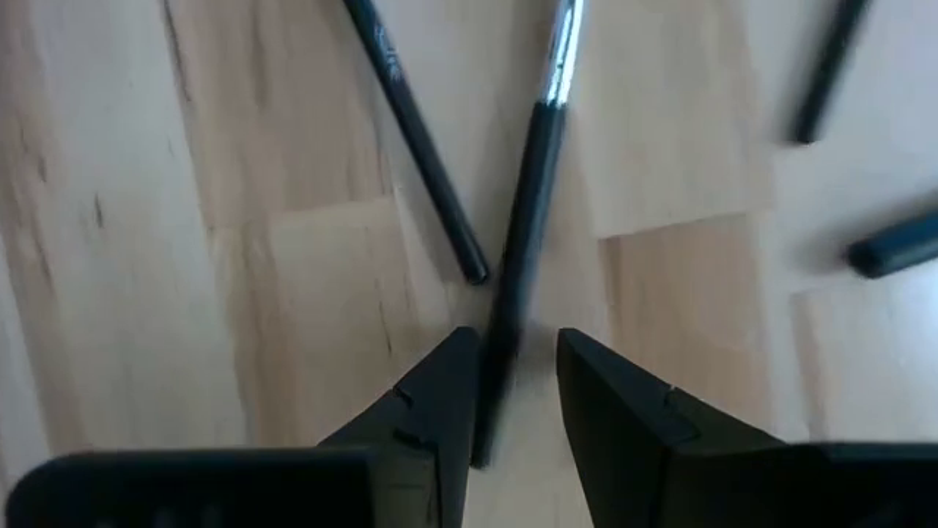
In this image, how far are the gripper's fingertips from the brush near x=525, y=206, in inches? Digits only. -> 1.2
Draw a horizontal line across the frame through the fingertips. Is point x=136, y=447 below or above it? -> below
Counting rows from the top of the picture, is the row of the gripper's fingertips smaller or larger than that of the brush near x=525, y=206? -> larger
